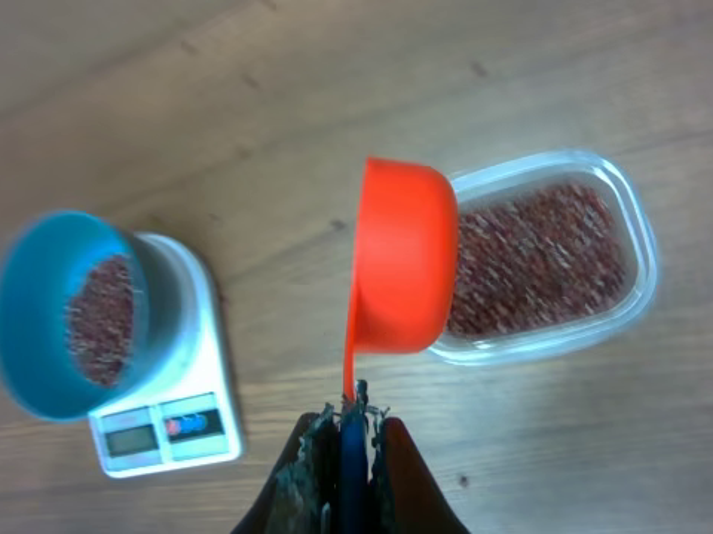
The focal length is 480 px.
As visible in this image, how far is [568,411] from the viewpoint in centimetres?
34.4

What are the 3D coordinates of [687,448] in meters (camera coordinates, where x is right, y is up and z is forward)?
(0.223, -0.122, 0.316)

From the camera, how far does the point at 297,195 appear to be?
0.437 meters

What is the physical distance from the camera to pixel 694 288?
32.3 centimetres

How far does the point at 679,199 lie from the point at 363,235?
305 mm

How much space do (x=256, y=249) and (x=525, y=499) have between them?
0.990ft

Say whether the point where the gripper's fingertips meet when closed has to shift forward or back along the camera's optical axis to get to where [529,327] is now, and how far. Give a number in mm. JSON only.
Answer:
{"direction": "forward", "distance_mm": 235}

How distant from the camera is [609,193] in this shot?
0.296 metres

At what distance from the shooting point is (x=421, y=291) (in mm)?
131

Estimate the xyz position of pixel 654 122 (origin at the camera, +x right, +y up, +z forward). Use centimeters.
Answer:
(21.6, 10.5, 34.0)

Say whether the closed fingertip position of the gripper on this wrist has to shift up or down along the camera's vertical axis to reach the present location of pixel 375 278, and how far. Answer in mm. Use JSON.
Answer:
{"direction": "up", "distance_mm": 32}

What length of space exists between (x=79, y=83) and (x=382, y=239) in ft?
1.857

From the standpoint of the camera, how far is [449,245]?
0.443 feet

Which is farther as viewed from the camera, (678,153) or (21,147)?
(21,147)

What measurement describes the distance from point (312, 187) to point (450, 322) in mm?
177

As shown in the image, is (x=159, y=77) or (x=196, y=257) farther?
(x=159, y=77)

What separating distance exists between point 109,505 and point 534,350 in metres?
0.443

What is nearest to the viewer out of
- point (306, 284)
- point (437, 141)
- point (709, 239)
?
point (709, 239)

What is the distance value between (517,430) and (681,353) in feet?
0.408

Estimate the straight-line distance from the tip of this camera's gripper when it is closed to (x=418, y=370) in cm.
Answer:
29.8

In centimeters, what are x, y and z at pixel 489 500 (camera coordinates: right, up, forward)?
(10.0, -17.5, 35.8)

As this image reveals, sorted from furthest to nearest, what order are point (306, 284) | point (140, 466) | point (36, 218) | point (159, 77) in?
point (36, 218) → point (159, 77) → point (140, 466) → point (306, 284)

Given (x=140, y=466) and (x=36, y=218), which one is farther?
(x=36, y=218)

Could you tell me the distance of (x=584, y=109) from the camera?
0.358 meters

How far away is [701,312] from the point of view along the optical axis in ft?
1.050

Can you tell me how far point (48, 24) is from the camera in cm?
57.6

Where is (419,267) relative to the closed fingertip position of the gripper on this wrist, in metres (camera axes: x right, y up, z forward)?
(0.015, 0.034, 0.035)
